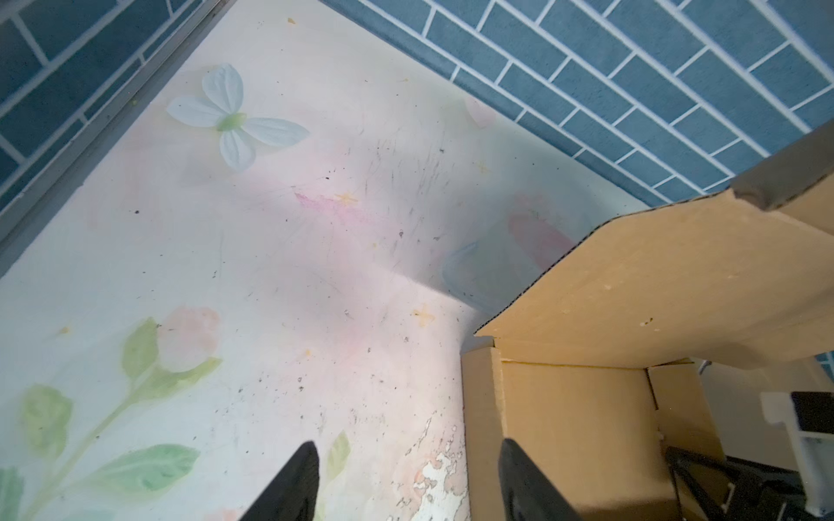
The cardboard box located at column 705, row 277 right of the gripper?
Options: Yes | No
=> Yes
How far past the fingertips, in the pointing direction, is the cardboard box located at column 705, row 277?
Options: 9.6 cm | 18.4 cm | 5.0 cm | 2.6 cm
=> 9.6 cm
